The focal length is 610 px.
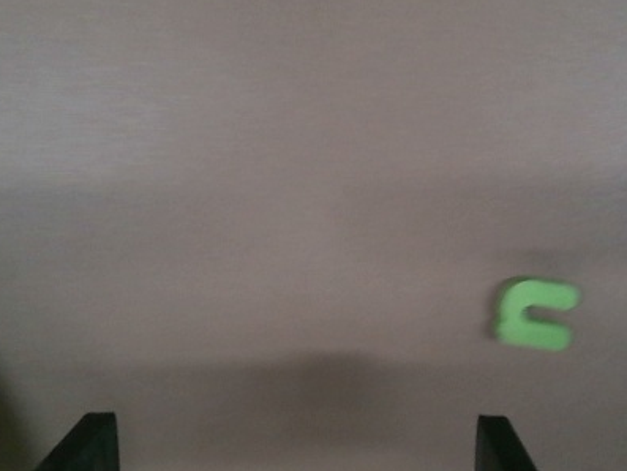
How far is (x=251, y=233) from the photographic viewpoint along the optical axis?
8.68 inches

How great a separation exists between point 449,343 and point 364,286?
0.037 meters

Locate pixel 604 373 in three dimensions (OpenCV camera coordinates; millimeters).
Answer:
(104, 49, 215)

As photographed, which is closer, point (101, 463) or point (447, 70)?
point (101, 463)

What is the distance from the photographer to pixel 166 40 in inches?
8.48

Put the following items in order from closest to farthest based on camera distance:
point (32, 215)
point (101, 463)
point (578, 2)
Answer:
point (101, 463)
point (578, 2)
point (32, 215)

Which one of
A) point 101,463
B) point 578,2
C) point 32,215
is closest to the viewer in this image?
point 101,463

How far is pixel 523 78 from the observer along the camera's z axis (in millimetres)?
206

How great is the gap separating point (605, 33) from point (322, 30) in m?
0.096

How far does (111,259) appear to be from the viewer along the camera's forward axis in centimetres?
22.6

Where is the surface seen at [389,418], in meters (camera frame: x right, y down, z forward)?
(0.028, 0.066, 0.224)

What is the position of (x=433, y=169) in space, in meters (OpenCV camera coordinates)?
(0.042, -0.023, 0.212)

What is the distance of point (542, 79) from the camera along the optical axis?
20.6cm

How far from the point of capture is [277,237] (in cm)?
22.0

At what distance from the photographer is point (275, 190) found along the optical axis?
21.8 cm

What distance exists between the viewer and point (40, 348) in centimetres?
23.2

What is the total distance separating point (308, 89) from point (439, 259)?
76 mm

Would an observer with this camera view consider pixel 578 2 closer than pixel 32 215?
Yes

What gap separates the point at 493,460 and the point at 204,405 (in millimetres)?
126

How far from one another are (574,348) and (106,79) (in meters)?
0.192

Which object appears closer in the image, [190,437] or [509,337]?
[509,337]

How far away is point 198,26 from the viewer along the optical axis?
21.4 centimetres

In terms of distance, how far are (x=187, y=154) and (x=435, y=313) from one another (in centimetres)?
10.5
